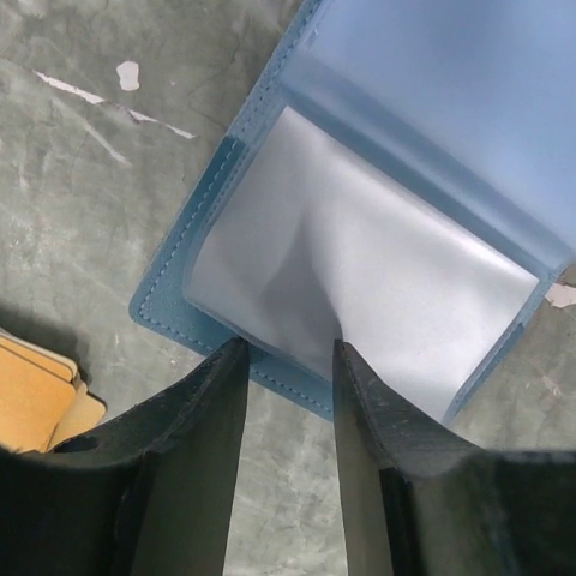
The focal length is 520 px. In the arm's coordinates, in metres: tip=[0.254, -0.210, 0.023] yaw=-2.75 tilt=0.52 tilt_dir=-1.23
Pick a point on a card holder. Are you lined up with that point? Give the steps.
Card holder: pixel (455, 132)
Spot straight below the gripper: (289, 347)
Error right in the image ~ 0.044 m
Error up in the image ~ 0.061 m
Image right, in the arm's axes = (cos(yaw), sin(yaw)) = (cos(-2.75), sin(-2.75)) = (-0.924, -0.382)
Image up, in the arm's axes = (-sin(yaw), cos(yaw)) = (0.382, -0.924)
Move = error right * image right + error up * image up = 0.044 * (-0.924, -0.382) + 0.061 * (0.382, -0.924) = (-0.017, -0.073) m
New position = tip + move = (0.254, -0.210) + (-0.017, -0.073) = (0.237, -0.283) m
Length of the move = sqrt((-0.017)**2 + (-0.073)**2) = 0.075 m
Lined up (within 0.02 m)? 0.075 >= 0.02, so no
